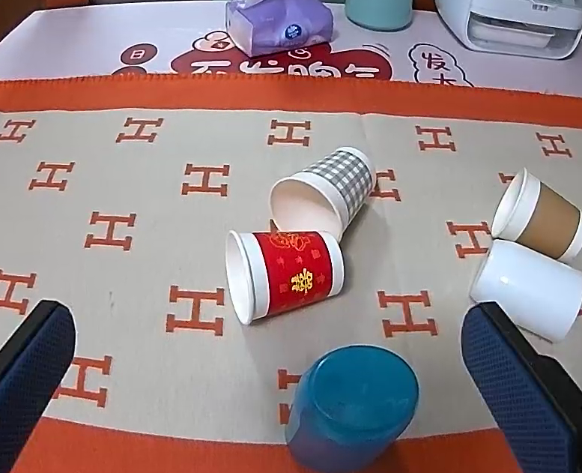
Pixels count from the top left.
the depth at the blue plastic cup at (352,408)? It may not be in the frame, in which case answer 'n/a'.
9 inches from the camera.
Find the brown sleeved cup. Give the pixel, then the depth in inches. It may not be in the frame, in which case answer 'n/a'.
(541,225), 15 inches
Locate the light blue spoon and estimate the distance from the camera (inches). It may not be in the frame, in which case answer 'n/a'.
n/a
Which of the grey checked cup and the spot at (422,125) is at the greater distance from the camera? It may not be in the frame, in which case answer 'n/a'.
The more distant is the spot at (422,125).
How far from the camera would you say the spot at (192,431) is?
Close to 12 inches.
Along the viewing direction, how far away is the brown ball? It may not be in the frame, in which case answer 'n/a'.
n/a
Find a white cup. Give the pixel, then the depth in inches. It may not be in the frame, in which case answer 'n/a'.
(529,288), 13 inches
